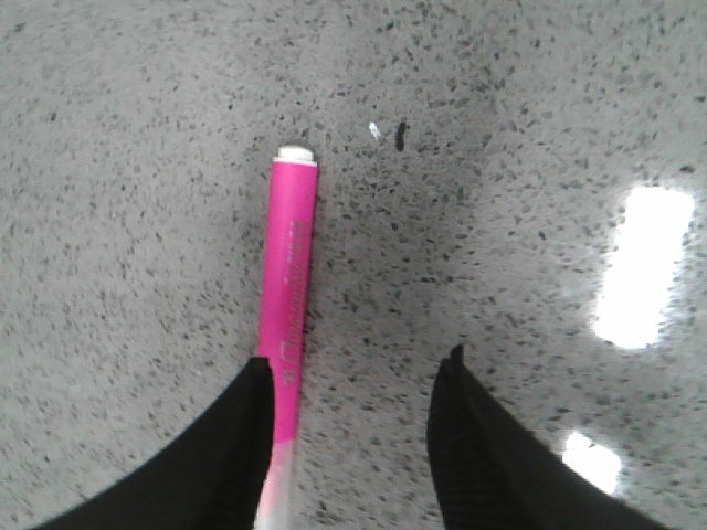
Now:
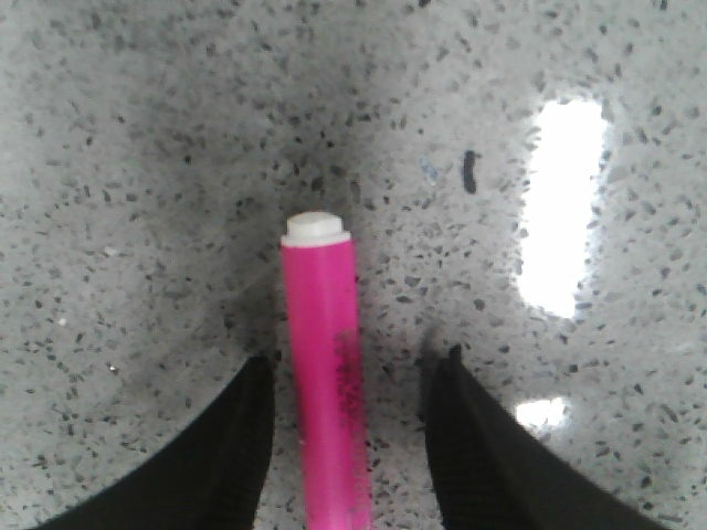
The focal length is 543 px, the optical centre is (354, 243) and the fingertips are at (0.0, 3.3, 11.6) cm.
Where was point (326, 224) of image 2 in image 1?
[302, 152]
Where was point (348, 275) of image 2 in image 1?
[310, 188]
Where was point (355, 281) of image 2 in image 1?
[316, 196]
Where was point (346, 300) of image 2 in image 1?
[304, 202]
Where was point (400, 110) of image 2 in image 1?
[363, 92]
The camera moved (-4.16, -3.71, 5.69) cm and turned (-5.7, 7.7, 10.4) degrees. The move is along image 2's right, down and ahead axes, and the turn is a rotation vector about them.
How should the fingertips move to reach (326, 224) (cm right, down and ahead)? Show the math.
Match in image 1: (302, 152)
Lens distortion: small
Without the rotation = (302, 152) rotated by (5.7, -7.7, -10.4) degrees = (204, 111)
Shift in x = 204 - 326 = -122 px
Pixels from centre = 204 - 354 = -150 px
Depth = (focal length · move right - pixels from centre · move ahead) / shift = (543 · (-4.16) - (-150) · 5.69) / (-122) = (-2258.88 - (-853.5)) / (-122) = -1405.38 / (-122) = 11.5 cm
Right of the camera = (x - centre x) · depth / focal length = (326 - 354) · 11.5 / 543 = -0.6 cm
Down from the camera = (y - centre y) · depth / focal length = (224 - 243) · 11.5 / 543 = -0.4 cm
Offset = (right, down, depth) - fingertips = (-0.6, -0.4, 11.5) - (0.0, 3.3, 11.6) = (-0.6, -3.7, -0.1) cm
Would the fingertips close on that exact spot? no
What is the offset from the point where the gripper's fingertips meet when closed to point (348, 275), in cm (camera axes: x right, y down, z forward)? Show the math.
Match in image 1: (310, 188)
Lens distortion: small
Without the rotation = (310, 188) rotated by (5.7, -7.7, -10.4) degrees = (220, 147)
Shift in x = 220 - 348 = -128 px
Pixels from centre = 220 - 354 = -134 px
Depth = (focal length · move right - pixels from centre · move ahead) / shift = (543 · (-4.16) - (-134) · 5.69) / (-128) = (-2258.88 - (-762.46)) / (-128) = -1496.42 / (-128) = 11.7 cm
Right of the camera = (x - centre x) · depth / focal length = (348 - 354) · 11.7 / 543 = -0.1 cm
Down from the camera = (y - centre y) · depth / focal length = (275 - 243) · 11.7 / 543 = 0.7 cm
Offset = (right, down, depth) - fingertips = (-0.1, 0.7, 11.7) - (0.0, 3.3, 11.6) = (-0.1, -2.6, 0.1) cm
Would the fingertips close on that exact spot? no
